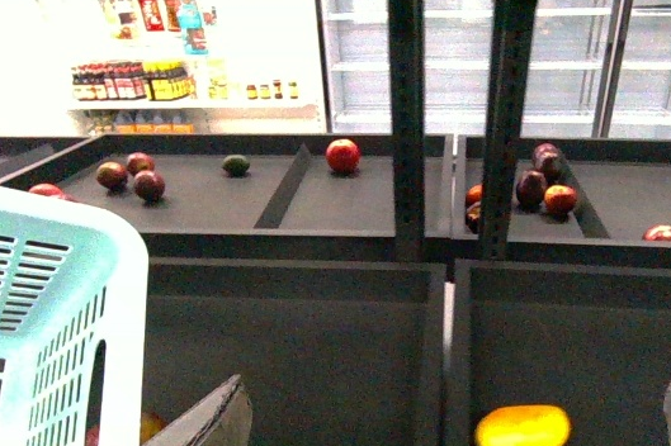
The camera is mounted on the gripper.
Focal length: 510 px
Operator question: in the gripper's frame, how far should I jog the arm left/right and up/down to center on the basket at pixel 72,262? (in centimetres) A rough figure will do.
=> Left: 24 centimetres, down: 10 centimetres
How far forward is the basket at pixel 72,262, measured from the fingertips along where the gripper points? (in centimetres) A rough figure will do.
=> Around 23 centimetres
